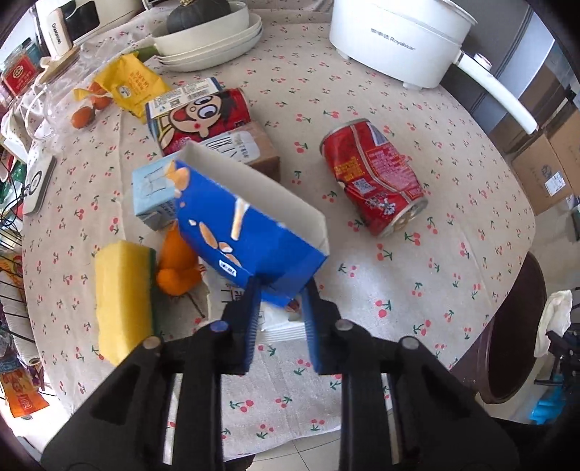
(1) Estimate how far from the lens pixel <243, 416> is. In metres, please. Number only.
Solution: 0.123
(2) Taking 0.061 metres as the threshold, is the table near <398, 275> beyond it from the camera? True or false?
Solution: True.
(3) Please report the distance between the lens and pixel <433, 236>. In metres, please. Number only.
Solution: 0.164
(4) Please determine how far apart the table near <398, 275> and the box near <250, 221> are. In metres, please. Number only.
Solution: 0.123
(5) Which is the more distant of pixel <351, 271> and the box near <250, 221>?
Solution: pixel <351, 271>
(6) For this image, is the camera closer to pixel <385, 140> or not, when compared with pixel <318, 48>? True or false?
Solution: True.
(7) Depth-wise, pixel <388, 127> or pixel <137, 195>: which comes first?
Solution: pixel <137, 195>
